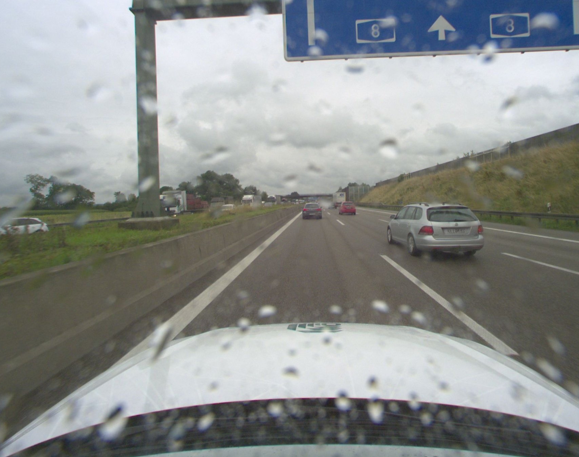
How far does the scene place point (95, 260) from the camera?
397cm

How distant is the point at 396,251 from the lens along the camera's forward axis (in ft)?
31.6

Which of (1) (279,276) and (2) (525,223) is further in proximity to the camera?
(2) (525,223)

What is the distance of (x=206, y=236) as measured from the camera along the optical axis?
25.7 feet

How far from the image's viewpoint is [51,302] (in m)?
3.32

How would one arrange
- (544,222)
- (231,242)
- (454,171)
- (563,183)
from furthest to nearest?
(454,171)
(563,183)
(544,222)
(231,242)

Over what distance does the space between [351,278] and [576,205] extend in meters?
21.1

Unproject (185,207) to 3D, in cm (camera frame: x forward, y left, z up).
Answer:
(4294, 1315, 277)

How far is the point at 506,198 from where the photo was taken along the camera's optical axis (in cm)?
2887

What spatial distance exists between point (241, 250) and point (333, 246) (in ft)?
9.89

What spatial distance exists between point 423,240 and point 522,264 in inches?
99.3

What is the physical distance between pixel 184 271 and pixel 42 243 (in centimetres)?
219

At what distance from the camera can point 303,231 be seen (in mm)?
16793

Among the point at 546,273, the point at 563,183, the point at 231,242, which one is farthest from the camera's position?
the point at 563,183

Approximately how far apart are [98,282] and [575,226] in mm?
19575

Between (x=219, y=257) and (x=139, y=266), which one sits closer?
(x=139, y=266)

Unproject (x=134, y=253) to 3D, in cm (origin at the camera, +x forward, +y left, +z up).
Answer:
(476, 213, -33)

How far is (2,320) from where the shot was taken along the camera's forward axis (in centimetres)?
283

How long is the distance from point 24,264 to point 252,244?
830 centimetres

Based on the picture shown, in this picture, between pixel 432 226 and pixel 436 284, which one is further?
pixel 432 226

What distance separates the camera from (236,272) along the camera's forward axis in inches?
288

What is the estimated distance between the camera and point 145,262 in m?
5.06

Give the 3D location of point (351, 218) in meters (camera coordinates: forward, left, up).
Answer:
(28.35, -5.46, 0.92)
